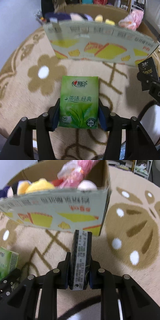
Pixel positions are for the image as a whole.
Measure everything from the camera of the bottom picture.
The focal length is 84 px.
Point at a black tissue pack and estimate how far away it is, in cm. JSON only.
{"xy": [81, 258], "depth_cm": 7.9}
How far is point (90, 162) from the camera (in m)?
0.095
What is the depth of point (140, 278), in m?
0.110
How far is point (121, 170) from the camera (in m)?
0.294
